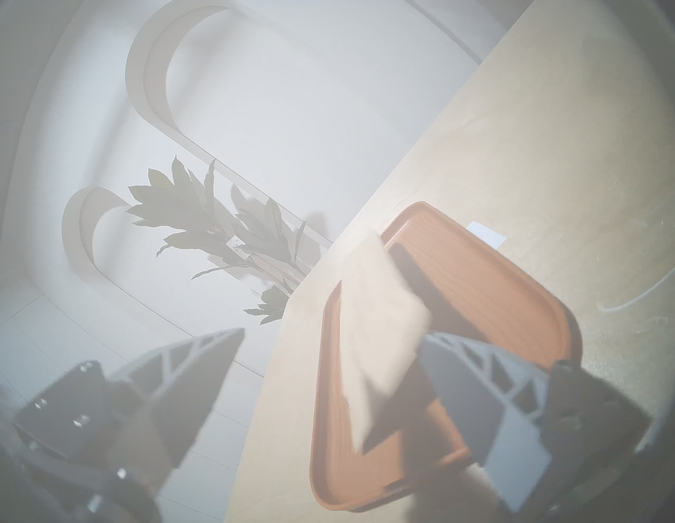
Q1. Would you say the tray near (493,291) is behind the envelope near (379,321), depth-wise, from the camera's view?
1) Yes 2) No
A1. 2

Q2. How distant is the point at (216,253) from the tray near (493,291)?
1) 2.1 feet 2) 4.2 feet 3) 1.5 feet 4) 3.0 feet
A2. 2

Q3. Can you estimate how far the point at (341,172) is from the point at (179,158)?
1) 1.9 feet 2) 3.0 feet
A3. 2

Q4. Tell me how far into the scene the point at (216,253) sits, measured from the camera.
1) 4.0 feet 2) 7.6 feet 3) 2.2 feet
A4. 1

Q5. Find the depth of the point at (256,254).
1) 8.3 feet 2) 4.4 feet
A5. 2

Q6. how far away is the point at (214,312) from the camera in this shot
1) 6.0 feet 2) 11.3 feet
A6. 1

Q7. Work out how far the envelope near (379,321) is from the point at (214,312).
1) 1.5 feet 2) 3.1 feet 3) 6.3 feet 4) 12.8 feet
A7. 3

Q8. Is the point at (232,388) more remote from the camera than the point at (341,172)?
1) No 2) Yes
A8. 2

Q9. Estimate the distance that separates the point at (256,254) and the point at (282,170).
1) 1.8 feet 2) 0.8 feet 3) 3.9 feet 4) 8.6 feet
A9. 1

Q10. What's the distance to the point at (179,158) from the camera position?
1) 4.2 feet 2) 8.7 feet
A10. 1

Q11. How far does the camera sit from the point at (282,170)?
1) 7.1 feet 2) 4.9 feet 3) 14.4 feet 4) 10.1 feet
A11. 2

